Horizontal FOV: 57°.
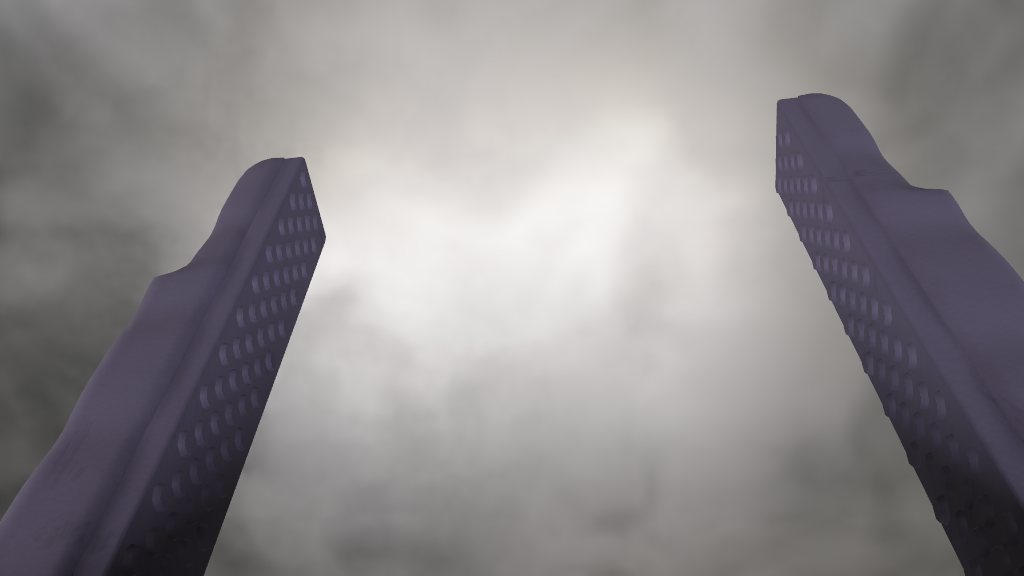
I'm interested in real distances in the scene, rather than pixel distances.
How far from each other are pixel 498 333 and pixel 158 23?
14.1 centimetres

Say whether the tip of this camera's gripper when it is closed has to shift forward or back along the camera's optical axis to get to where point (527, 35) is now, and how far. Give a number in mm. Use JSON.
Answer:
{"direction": "forward", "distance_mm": 99}

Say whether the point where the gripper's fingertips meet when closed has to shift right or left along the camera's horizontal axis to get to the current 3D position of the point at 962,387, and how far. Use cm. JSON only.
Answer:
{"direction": "right", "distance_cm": 3.9}

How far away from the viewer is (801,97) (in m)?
0.156

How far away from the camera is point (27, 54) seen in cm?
27.2

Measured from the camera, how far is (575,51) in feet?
0.880

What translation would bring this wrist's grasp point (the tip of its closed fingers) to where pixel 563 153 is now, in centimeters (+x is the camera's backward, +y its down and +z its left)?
(-11.8, -2.0, -1.0)

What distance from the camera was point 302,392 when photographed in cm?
33.5

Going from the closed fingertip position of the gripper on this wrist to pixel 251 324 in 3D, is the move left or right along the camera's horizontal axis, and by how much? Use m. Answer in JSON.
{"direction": "left", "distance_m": 0.041}

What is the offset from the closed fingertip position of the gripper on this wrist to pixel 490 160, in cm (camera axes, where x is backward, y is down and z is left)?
(-12.0, -1.8, 1.2)

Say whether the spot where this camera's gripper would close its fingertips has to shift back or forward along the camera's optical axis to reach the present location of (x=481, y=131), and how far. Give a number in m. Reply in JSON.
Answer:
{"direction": "forward", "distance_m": 0.115}

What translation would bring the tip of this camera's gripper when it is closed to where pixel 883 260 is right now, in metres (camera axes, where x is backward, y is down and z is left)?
(0.053, 0.017, -0.039)

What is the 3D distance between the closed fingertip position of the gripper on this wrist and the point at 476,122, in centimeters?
11.8

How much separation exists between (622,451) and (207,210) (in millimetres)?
167

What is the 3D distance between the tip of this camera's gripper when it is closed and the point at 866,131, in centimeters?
5.4

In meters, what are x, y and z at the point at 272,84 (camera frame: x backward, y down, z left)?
(-0.275, -0.059, 0.069)

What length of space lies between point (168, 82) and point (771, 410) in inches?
8.84

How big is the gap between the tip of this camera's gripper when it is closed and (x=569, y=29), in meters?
0.111

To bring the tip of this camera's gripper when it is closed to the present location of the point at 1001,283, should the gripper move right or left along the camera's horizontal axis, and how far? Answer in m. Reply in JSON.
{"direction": "right", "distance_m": 0.049}

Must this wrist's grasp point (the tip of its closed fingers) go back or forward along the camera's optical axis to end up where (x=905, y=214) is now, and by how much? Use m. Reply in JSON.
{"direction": "back", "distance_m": 0.046}
